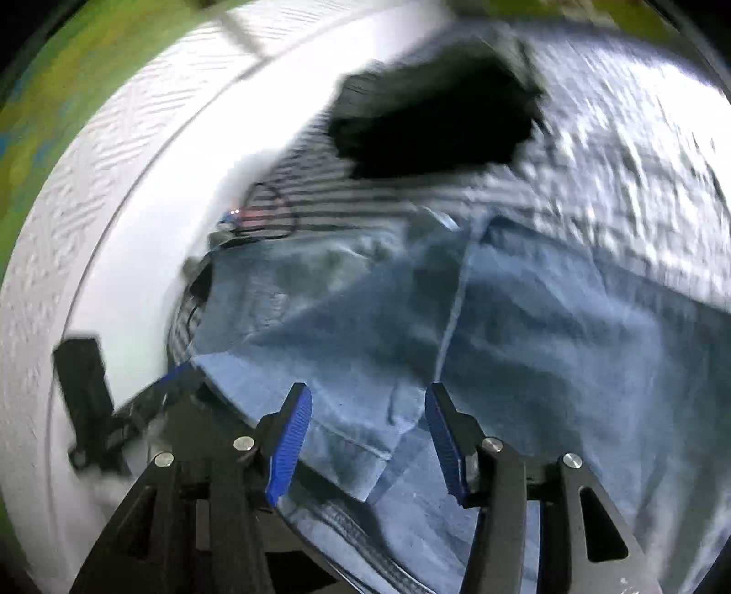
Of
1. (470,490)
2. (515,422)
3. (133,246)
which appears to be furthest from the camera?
(133,246)

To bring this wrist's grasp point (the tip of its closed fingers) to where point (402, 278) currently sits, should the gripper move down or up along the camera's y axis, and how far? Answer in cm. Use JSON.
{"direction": "up", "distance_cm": 6.3}

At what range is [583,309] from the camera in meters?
0.136

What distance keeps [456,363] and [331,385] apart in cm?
8.6

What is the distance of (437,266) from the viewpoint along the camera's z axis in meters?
0.187

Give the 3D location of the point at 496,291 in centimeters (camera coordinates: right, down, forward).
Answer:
(8.2, -1.5, 16.5)

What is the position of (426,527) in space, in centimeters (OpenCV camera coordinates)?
(3.4, 12.0, 12.4)

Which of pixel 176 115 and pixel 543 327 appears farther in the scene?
pixel 176 115

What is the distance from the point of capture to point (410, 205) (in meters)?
0.253

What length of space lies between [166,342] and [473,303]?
512mm

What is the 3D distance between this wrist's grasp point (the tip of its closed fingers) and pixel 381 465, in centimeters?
5.6

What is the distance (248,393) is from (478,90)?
0.983ft

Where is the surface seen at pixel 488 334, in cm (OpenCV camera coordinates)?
(7.4, 1.2, 16.1)

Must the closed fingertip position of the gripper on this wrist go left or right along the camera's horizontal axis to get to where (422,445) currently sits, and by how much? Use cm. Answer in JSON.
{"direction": "right", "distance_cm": 3.1}

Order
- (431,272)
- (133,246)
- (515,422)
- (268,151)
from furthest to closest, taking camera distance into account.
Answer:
(268,151), (133,246), (431,272), (515,422)

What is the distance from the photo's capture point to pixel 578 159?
18.2 cm

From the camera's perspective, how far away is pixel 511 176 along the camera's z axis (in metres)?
0.207

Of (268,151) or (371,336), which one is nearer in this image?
(371,336)

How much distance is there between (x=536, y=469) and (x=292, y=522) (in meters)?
0.166

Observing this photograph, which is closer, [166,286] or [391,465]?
[391,465]

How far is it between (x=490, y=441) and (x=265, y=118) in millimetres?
617

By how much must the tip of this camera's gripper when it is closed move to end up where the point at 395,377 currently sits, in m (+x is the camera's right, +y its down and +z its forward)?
(0.017, 0.003, 0.047)

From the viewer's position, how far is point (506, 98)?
152 mm

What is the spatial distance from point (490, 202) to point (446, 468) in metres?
0.212

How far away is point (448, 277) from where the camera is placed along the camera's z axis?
18.1 cm

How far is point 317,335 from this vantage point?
210mm

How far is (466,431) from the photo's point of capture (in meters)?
0.080
